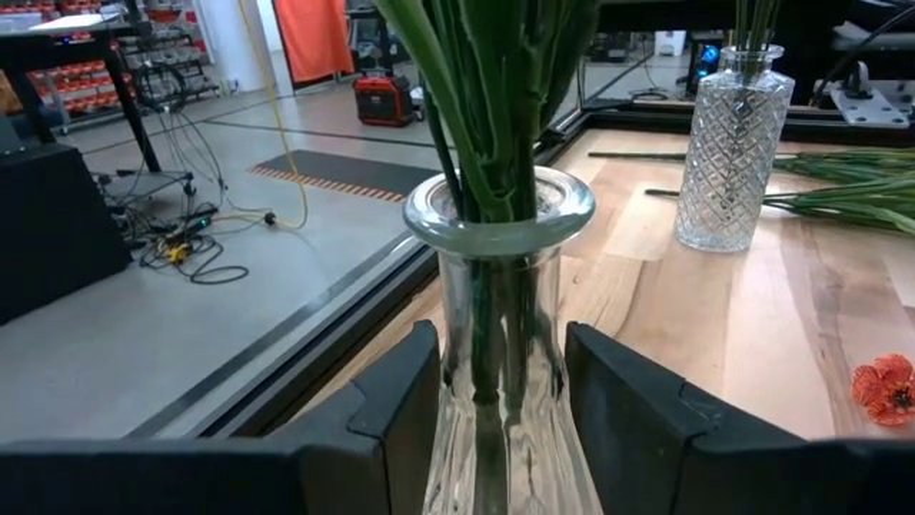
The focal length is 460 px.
**Question:** In the real world, how wide is the diamond-cut vase at 745,93 in cm? A rough figure will do.
**Answer:** 5 cm

**Question:** The orange petal at 868,394 is how far from the camera in cm? A rough figure will do.
**Answer:** 21 cm

**Question:** What's the span of the diamond-cut vase at 745,93 along its longest direction in cm? A rough figure will do.
**Answer:** 13 cm

**Question:** Estimate depth: the diamond-cut vase at 745,93. [cm] A rough figure will do.
**Answer:** 29 cm

**Question:** How far from the orange petal at 868,394 is the diamond-cut vase at 745,93 in cm? A rough figure will do.
**Answer:** 18 cm

